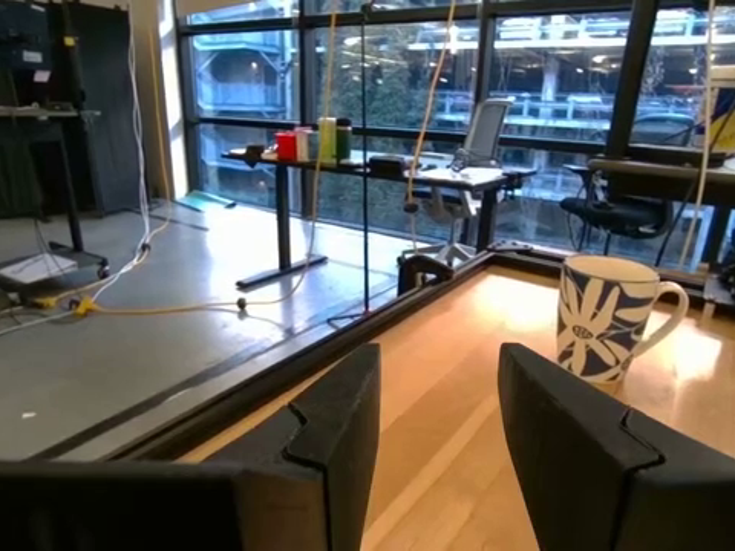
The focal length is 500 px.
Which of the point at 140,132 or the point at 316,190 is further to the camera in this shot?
the point at 140,132

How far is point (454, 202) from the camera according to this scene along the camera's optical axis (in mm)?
2487

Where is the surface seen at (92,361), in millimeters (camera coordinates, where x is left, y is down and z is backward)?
(1161, 366, -2109)

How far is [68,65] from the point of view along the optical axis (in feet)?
11.054

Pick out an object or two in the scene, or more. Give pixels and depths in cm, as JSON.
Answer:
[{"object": "white mug", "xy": [607, 316], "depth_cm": 44.2}]

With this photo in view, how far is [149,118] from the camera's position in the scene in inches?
169.96

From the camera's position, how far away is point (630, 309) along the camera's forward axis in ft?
1.432

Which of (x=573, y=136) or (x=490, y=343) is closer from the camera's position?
(x=490, y=343)

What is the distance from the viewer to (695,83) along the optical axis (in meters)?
2.593

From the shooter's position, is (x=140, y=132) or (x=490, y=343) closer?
(x=490, y=343)

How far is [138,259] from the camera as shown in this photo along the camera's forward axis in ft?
10.876

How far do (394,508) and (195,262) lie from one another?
10.520 ft

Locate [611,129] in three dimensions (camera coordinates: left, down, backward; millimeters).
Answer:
(-525, -314, -1048)

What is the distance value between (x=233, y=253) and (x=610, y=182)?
2.842 meters

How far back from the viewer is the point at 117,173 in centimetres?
422.5

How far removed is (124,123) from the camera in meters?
4.212

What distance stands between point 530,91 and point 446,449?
317.2 centimetres

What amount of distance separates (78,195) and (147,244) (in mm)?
924
